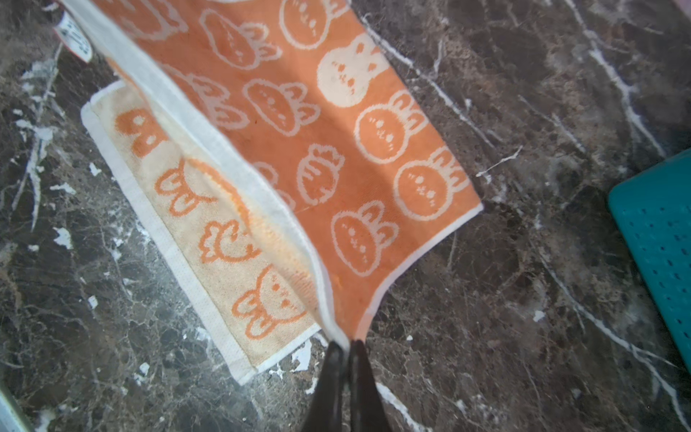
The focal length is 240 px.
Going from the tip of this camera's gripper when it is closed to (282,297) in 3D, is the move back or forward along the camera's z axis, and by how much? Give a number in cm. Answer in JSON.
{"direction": "forward", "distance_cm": 10.6}

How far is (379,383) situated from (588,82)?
1.114 feet

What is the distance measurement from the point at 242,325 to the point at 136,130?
0.586 ft

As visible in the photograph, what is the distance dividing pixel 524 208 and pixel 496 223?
0.031 m

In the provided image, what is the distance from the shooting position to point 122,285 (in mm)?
195

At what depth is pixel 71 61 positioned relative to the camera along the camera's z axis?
0.691ft

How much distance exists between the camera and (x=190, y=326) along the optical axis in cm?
19.5

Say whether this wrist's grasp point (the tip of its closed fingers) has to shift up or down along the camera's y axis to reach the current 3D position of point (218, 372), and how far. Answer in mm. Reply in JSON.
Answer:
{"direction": "down", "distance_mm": 66}

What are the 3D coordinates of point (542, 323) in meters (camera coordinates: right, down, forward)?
(0.177, 0.090, 0.215)

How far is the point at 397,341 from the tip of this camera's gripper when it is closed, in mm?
129

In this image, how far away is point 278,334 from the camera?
0.650 feet

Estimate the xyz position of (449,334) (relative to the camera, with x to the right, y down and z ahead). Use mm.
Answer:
(91, 95, 208)

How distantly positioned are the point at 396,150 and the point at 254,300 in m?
0.168

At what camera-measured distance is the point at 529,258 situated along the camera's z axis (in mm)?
220

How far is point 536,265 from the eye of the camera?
0.220m

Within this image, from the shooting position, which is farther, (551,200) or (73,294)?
(551,200)

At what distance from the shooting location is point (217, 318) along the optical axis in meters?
0.195

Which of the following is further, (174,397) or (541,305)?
(541,305)

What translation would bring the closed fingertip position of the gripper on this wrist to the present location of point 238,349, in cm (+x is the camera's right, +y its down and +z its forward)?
(-8.4, 4.9, 10.0)

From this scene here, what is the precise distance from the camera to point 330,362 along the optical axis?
79 millimetres

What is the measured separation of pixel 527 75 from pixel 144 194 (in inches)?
14.51

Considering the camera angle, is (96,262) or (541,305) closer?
(96,262)

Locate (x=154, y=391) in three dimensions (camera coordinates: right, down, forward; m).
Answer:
(-0.148, 0.128, 0.188)

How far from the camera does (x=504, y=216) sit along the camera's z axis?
22.3 centimetres

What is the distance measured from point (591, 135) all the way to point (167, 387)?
43.5cm
